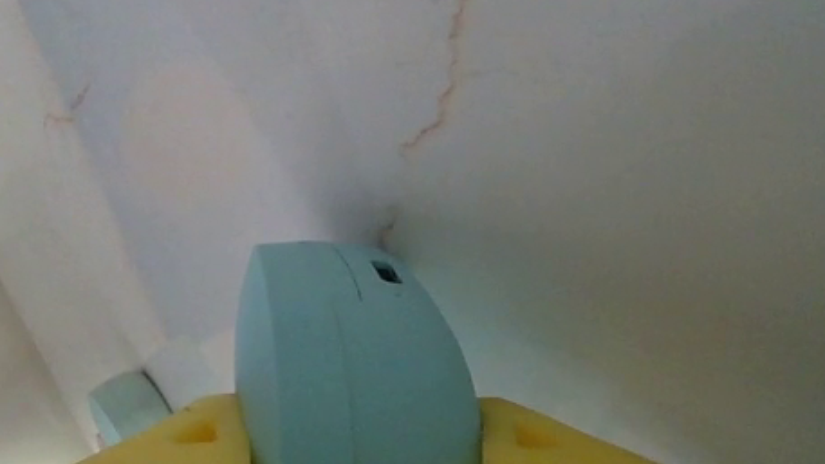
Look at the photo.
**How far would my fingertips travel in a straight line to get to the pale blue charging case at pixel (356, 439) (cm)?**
2.2 cm away.

